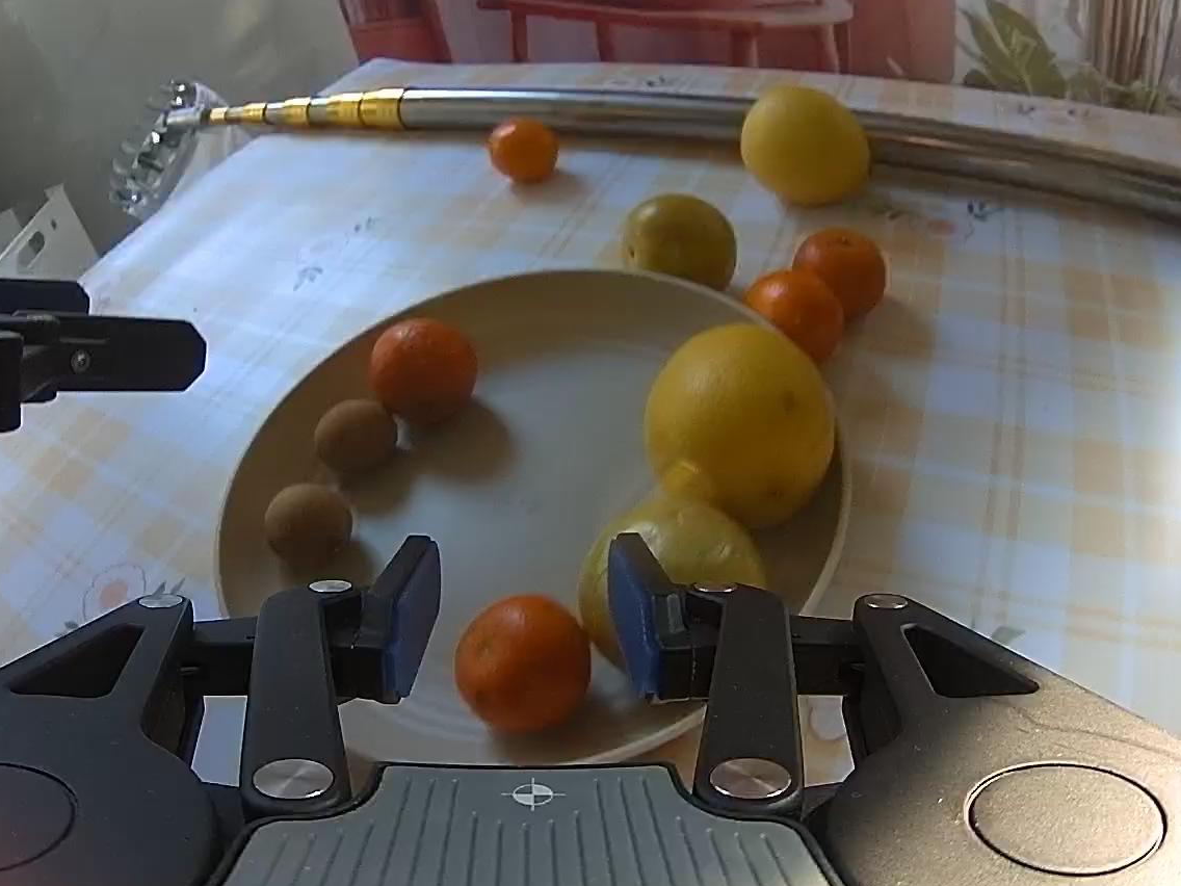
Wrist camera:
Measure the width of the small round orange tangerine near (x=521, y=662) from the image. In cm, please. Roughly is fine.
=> Close to 3 cm.
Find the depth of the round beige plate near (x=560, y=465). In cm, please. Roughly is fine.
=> The round beige plate near (x=560, y=465) sits about 26 cm away.
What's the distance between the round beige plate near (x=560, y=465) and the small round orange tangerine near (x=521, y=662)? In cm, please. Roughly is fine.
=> 10 cm
